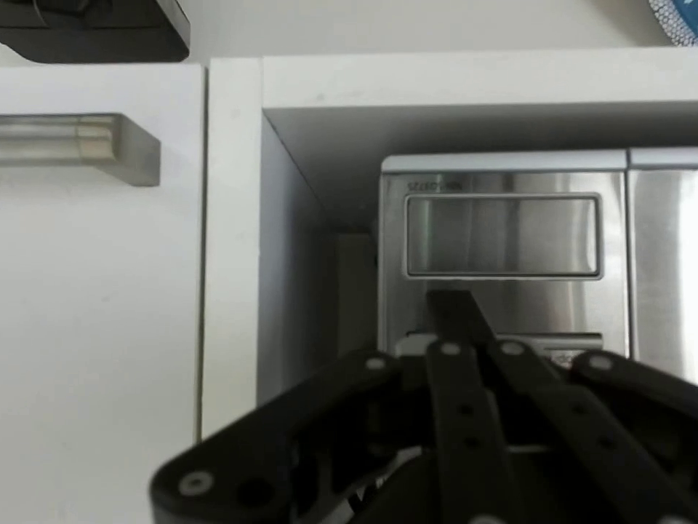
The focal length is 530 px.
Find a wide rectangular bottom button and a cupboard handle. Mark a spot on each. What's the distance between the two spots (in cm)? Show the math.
Wide rectangular bottom button: pixel (502, 236), depth ≈ 19.1 cm
Cupboard handle: pixel (1, 140), depth ≈ 15.7 cm
Offset in the image plane ≈ 16.0 cm
Depth offset = 19.1 - 15.7 = 3.4 cm
Total distance = √(offset in the image plane² + depth offset²) = √(16.0² + 3.4²) = 16.4 cm
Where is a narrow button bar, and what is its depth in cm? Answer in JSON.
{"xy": [552, 340], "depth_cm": 18.8}
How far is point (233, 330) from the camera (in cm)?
18.4
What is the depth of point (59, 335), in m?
0.187
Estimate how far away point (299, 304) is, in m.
0.277
